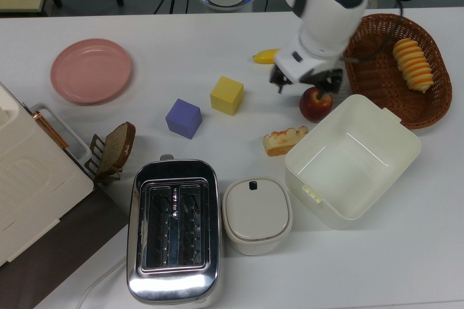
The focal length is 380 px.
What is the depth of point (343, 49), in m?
0.666
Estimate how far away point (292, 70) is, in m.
0.672
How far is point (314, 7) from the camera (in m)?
0.585
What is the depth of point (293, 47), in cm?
67.7
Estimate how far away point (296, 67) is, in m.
0.672
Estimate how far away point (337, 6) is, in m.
0.554
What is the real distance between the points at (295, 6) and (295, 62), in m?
0.094
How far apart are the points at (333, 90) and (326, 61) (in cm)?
16.4
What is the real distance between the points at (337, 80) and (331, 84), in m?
0.047
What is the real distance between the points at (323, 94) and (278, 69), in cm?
13.9
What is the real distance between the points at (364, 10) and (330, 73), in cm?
22.3
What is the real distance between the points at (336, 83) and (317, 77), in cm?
7.6
